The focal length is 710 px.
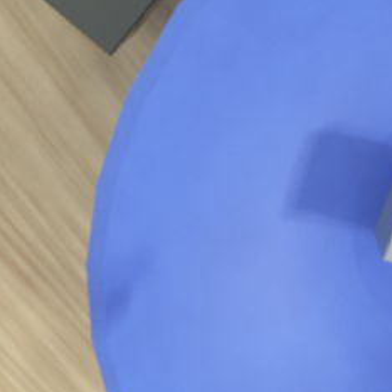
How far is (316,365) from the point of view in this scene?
0.597 ft

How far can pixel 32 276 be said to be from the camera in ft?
0.639

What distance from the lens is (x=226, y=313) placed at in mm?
167

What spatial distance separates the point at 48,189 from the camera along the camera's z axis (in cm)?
18.5

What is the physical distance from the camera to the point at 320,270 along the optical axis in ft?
0.588

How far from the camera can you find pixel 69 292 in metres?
0.195

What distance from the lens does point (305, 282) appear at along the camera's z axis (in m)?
0.179

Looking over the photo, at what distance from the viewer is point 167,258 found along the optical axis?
0.150 m
